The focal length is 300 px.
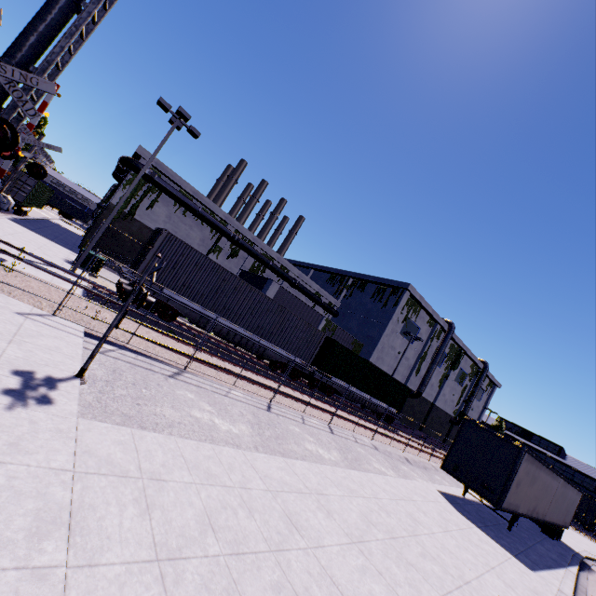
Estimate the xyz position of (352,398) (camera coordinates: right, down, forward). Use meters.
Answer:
(4.39, 8.07, 24.02)

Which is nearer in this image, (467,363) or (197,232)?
(197,232)

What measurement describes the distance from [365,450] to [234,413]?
8.55 meters

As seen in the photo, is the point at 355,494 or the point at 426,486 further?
the point at 426,486

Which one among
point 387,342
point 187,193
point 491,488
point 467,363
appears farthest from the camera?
point 467,363

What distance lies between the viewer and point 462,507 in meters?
13.5

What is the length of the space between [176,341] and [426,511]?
11336 mm

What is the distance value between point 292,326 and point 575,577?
1699 centimetres

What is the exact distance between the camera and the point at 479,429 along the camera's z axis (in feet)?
46.2

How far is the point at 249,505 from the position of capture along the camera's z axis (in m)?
4.96

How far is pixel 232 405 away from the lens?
32.4 ft

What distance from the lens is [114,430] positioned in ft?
15.9

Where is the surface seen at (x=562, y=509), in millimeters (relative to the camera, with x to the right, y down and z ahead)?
(16628, 13297, 18703)

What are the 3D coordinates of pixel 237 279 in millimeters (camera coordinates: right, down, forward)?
(-3345, -1011, 16594)

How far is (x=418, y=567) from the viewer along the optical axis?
6.12 meters

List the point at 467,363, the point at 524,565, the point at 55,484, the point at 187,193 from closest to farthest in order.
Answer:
the point at 55,484 < the point at 524,565 < the point at 187,193 < the point at 467,363

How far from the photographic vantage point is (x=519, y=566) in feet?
32.4

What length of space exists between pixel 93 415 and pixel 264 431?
5.18 m

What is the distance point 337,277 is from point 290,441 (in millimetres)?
39436

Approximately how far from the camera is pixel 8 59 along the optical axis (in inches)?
244

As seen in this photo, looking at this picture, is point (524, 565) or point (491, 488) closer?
point (524, 565)

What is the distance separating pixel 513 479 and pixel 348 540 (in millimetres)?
11058

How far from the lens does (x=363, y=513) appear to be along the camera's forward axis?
711cm
